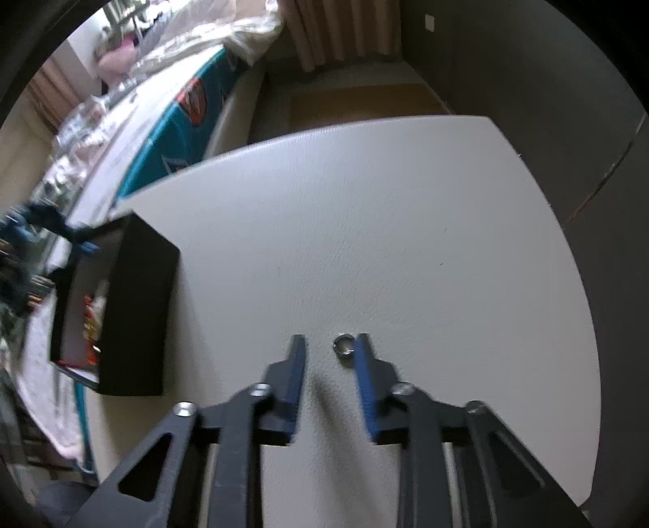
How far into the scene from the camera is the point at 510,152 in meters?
0.15

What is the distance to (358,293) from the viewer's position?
139mm

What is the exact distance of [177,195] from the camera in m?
0.20

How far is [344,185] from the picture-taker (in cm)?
16.8

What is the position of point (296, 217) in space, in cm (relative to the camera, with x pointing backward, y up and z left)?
(-16.5, 4.2, 2.1)

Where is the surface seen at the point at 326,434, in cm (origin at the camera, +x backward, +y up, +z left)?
(-11.5, -8.2, 0.0)

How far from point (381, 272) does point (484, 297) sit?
0.211 feet

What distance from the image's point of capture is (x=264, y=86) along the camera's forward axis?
3.337ft

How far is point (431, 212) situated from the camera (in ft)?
0.49

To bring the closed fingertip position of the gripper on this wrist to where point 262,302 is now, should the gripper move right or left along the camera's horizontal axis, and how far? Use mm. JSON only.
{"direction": "left", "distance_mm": 40}

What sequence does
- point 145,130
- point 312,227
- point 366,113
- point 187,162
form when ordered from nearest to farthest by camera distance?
point 312,227 → point 145,130 → point 187,162 → point 366,113

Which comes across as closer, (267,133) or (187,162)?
(187,162)

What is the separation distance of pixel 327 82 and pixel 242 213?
4.156ft

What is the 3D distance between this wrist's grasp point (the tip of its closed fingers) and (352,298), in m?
0.03

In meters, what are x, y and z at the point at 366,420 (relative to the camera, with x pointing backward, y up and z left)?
(-0.075, -0.048, -0.014)

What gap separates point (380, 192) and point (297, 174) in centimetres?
6.5

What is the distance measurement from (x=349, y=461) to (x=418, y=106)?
1170mm

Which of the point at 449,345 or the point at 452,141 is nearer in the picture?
the point at 449,345

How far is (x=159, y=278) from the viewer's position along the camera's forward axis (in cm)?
15.0

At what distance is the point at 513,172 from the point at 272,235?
0.647ft

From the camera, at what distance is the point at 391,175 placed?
164mm

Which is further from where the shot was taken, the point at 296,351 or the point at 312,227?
the point at 312,227

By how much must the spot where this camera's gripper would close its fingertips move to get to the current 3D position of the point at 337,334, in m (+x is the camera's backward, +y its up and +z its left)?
(-0.004, 0.007, -0.004)

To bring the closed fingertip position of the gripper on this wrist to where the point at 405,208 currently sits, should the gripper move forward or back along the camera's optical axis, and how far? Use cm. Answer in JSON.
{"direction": "forward", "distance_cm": 2.4}

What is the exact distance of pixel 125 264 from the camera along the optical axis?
11.7 centimetres

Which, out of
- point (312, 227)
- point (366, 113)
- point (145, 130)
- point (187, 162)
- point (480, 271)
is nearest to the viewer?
point (480, 271)
